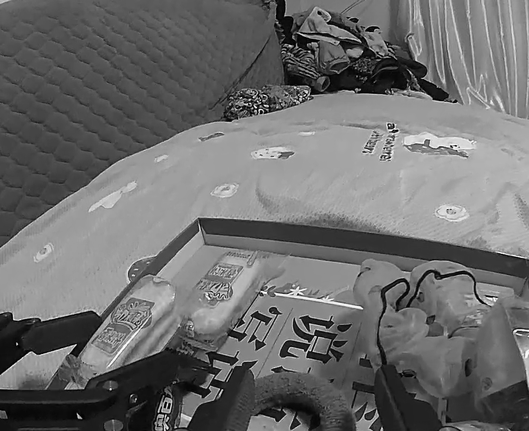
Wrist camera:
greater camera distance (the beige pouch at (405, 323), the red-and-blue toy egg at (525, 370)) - the beige pouch
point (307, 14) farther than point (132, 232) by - 1.291 m
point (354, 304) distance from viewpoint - 0.216 m
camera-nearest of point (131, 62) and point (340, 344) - point (340, 344)
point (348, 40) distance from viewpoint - 1.555 m
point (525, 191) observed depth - 0.324 m
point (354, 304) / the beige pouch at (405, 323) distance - 0.080 m
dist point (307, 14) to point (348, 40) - 0.337 m
